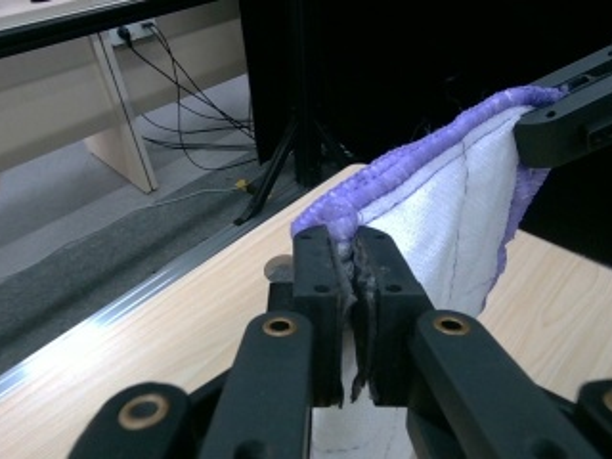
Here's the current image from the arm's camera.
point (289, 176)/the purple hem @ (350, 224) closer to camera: the purple hem @ (350, 224)
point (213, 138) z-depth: 202 centimeters
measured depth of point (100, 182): 178 centimeters
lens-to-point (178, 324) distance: 45 centimeters
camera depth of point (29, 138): 132 centimeters
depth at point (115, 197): 169 centimeters
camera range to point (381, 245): 9 centimeters
